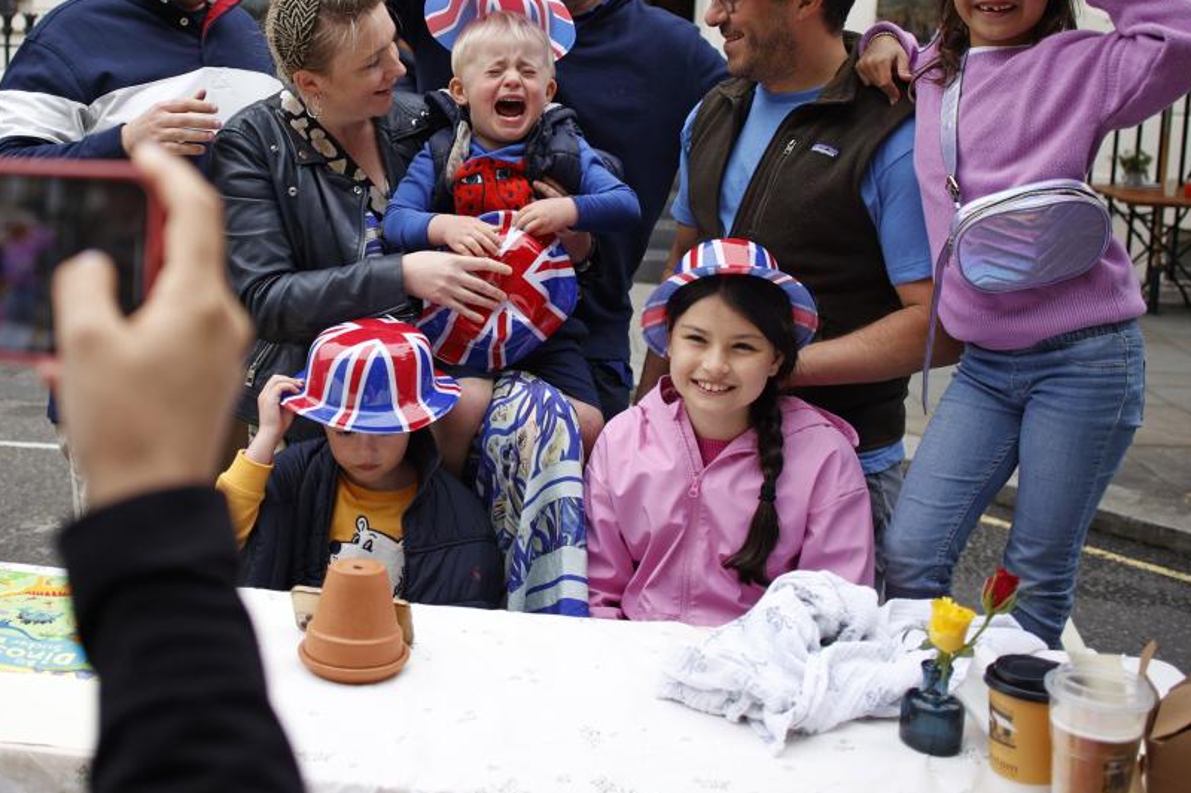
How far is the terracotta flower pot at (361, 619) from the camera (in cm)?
224.0
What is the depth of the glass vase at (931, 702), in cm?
210.4
